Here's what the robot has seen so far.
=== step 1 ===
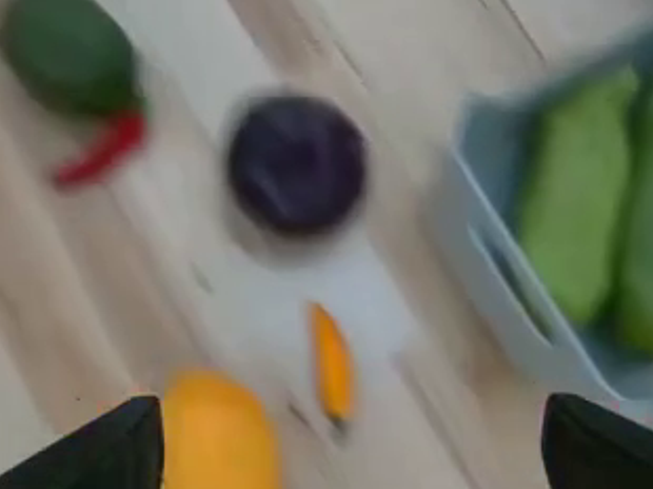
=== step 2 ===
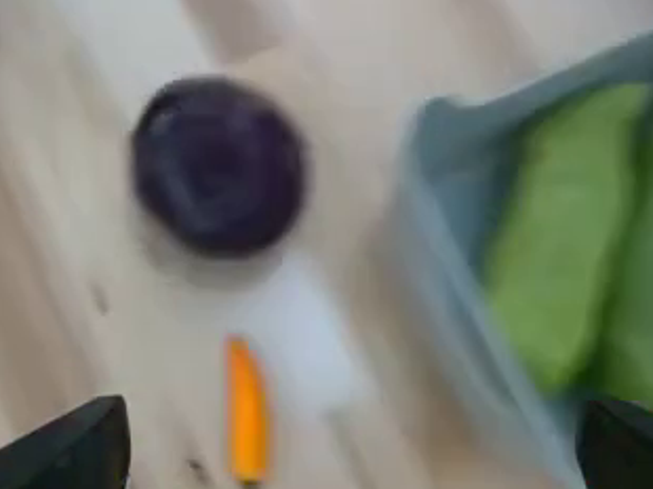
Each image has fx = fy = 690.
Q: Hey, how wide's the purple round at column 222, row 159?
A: ~6.1 centimeters
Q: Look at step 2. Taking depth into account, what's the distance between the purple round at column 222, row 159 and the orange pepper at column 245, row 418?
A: ~9.4 centimeters
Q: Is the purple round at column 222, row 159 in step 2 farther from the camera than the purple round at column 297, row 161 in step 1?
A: no
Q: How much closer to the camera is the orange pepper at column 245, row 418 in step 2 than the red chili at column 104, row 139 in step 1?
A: 7.7 centimeters
